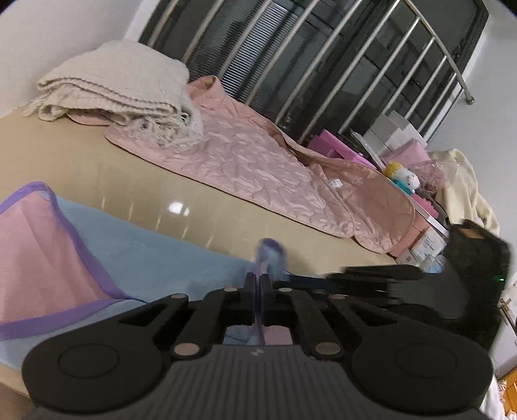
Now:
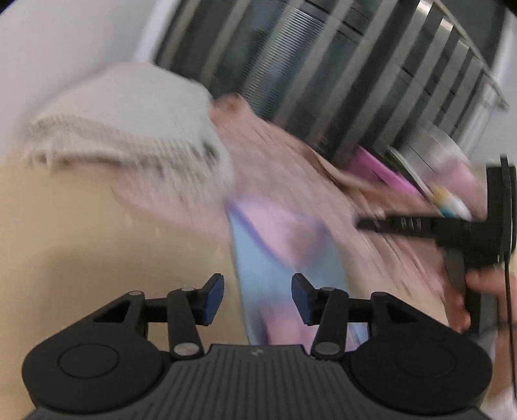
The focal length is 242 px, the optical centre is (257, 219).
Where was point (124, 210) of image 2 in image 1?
[113, 148]
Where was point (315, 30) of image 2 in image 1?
[290, 23]
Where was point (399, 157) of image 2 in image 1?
[359, 138]
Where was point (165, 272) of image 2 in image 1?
[142, 188]
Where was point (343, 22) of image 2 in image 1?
[316, 16]
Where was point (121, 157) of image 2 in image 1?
[114, 109]
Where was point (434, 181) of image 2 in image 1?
[390, 159]
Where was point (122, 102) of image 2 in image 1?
[118, 69]
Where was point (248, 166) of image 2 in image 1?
[217, 132]
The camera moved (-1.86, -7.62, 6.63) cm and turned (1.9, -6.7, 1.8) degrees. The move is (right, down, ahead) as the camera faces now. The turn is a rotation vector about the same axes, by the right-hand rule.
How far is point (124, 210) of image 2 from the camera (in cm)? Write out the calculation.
Match in image 1: (113, 148)
Lens distortion: too large to triangulate
Estimated depth ≈ 25.7 cm
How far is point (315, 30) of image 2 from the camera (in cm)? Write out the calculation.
Match in image 1: (290, 23)
Lens distortion: too large to triangulate
Estimated depth ≈ 57.6 cm
